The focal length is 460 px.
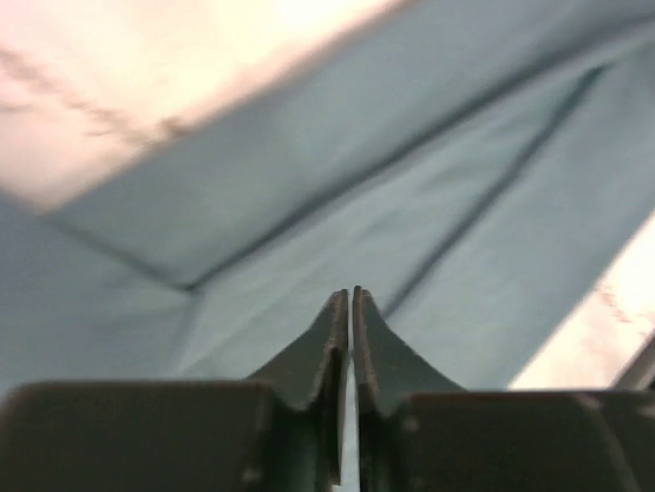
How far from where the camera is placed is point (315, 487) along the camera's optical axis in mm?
61

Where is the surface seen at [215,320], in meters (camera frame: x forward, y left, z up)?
(0.225, 0.053, -0.036)

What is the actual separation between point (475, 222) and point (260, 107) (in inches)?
6.04

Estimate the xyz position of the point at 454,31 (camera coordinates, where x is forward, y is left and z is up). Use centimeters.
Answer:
(25.4, -7.2, 12.1)

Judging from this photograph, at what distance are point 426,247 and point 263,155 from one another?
114 mm

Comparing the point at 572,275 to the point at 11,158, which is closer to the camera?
the point at 11,158

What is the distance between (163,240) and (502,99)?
0.213m

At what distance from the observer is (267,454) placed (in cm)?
3.3

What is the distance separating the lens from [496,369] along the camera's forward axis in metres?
0.327

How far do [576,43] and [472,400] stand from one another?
0.344 meters

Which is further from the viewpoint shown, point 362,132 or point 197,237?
point 362,132

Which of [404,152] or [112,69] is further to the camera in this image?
[404,152]

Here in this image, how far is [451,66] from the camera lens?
257 millimetres

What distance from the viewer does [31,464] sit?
0.032 metres

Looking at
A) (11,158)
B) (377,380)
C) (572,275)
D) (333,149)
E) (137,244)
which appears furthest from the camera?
(572,275)

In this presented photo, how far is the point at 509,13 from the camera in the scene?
0.269m

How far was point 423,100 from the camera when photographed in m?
0.254

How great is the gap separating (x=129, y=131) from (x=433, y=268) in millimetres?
181

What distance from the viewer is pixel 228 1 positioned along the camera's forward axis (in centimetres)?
19.9

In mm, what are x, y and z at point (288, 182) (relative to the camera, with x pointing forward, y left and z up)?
(228, 19, 31)

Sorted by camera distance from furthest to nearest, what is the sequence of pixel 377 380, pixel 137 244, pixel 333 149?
1. pixel 333 149
2. pixel 137 244
3. pixel 377 380

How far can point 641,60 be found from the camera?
33.5 cm

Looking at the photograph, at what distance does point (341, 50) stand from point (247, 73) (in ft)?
0.165
